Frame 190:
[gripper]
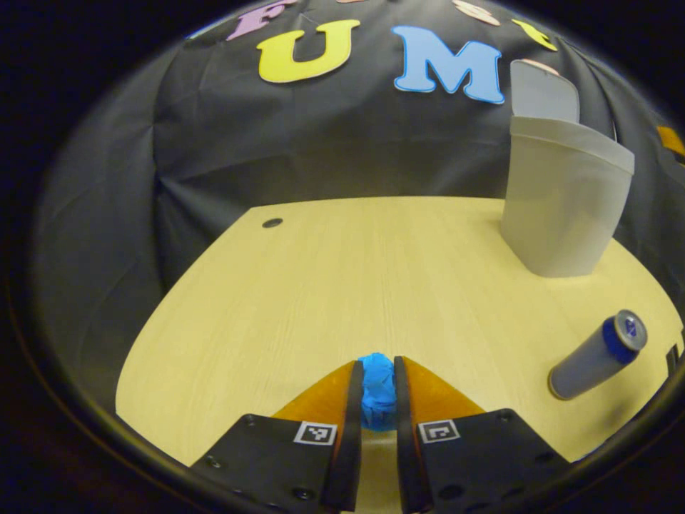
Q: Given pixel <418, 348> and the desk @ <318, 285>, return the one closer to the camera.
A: Pixel <418, 348>.
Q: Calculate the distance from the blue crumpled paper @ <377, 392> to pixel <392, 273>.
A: 30.0 centimeters.
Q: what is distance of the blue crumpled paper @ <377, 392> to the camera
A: 9.7 centimeters.
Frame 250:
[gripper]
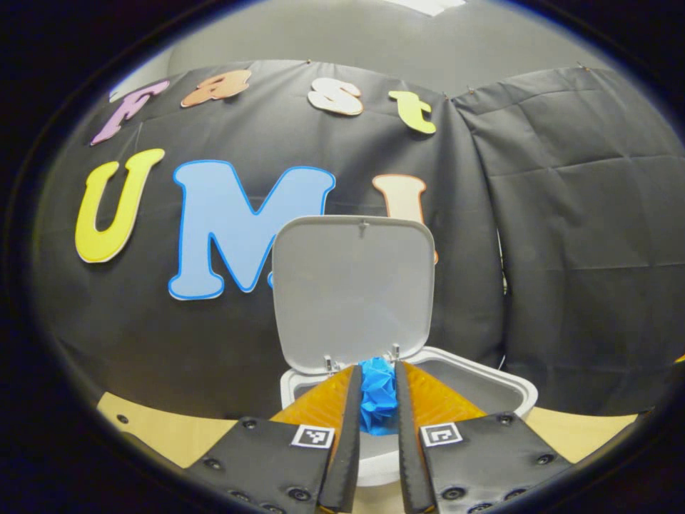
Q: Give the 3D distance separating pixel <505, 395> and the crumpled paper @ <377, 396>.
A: 19.2 centimeters.
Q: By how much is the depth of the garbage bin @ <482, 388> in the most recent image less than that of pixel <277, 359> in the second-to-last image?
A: 7.9 centimeters.
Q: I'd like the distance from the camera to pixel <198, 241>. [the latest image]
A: 44.0 centimeters.
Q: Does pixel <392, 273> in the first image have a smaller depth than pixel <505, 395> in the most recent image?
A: No.
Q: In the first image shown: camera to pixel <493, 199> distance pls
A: 62.1 centimeters.
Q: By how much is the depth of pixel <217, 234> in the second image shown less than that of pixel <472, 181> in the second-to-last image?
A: 14.8 centimeters.
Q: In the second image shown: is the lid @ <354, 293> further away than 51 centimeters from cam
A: No.
